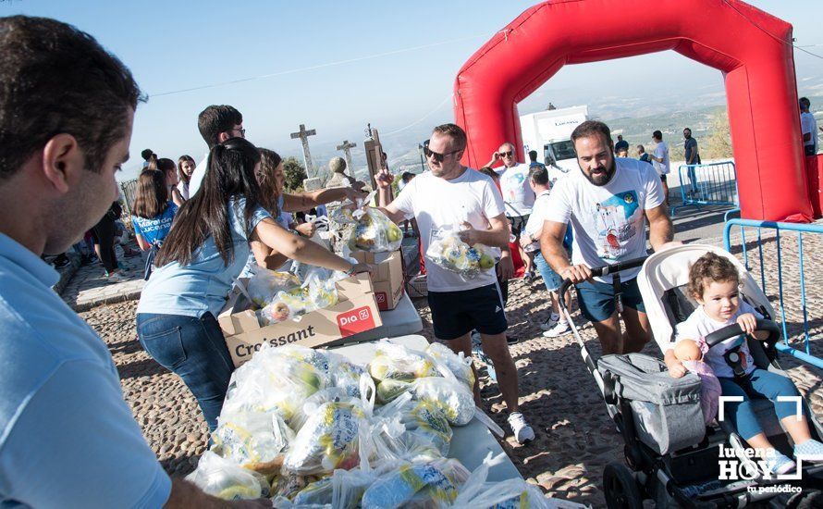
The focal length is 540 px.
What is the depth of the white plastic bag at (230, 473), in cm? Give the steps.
Edges: (197, 465), (263, 496)
Actual size ~ 24.2 cm
Size in the image = sqrt((263 - 197)**2 + (496 - 465)**2) = 73 px
Depth = focal length * actual size / size in the image = 540 * 24.2 / 73 = 179.0 cm
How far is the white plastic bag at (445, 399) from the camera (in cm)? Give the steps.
Edges: (416, 378), (471, 421)
Actual size ~ 28.7 cm
Size in the image = sqrt((471 - 416)**2 + (421 - 378)**2) = 70 px
Depth = focal length * actual size / size in the image = 540 * 28.7 / 70 = 221.4 cm
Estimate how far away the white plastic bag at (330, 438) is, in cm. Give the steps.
Edges: (283, 457), (358, 457)
Actual size ~ 26.0 cm
Size in the image = 358 - 283 = 75 px
Depth = focal length * actual size / size in the image = 540 * 26.0 / 75 = 187.2 cm
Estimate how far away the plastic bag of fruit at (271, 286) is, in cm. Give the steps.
Edges: (246, 284), (300, 284)
Actual size ~ 34.6 cm
Size in the image = 300 - 246 = 54 px
Depth = focal length * actual size / size in the image = 540 * 34.6 / 54 = 346.0 cm
